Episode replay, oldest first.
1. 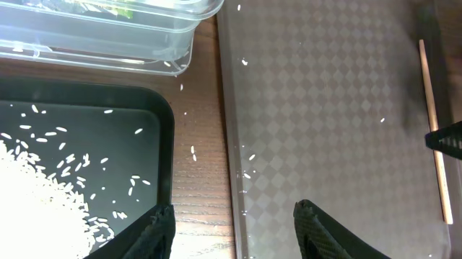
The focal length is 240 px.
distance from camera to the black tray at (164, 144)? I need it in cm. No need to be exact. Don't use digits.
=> twenty centimetres
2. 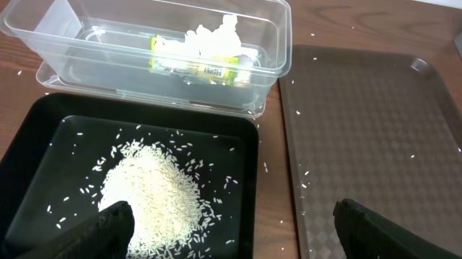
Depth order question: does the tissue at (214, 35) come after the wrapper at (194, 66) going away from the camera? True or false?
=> true
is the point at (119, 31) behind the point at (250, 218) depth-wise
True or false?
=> true
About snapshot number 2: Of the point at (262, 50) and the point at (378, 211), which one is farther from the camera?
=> the point at (262, 50)
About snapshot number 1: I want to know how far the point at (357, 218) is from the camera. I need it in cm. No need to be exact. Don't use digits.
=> twenty-six centimetres
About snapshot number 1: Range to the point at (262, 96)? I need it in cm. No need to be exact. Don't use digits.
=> twenty-four centimetres
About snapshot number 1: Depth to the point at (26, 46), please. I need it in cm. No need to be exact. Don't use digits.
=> eighteen centimetres
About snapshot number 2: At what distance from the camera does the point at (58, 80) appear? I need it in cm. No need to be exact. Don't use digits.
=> thirty-four centimetres
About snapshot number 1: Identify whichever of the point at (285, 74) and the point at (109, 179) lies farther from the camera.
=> the point at (285, 74)
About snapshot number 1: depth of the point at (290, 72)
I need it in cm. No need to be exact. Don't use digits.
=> twenty-five centimetres
